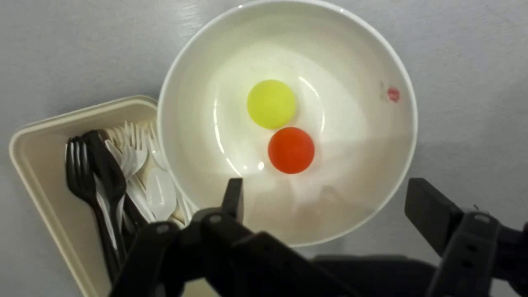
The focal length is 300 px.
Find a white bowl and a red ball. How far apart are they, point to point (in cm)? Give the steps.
White bowl: at (365, 70), depth ~ 21.8 cm
Red ball: at (291, 150), depth ~ 27.0 cm
Difference across the image ~ 7.7 cm
Depth difference = 27.0 - 21.8 = 5.2 cm
Straight-line distance = sqrt(difference across the image**2 + depth difference**2) = sqrt(7.7**2 + 5.2**2) = 9.3 cm
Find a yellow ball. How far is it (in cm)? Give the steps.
Pixel: (271, 103)
Opposite edges: (251, 89), (291, 119)
Size in pixels = sqrt((291 - 251)**2 + (119 - 89)**2) = 50 px
Real size ~ 4.3 cm
Distance = focal length * real size / size in pixels = 300 * 4.3 / 50 = 25.8 cm
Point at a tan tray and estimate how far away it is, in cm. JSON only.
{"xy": [45, 165], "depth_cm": 28.6}
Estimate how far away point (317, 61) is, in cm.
24.8
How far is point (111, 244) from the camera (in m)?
0.316
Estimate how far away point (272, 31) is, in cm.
22.2
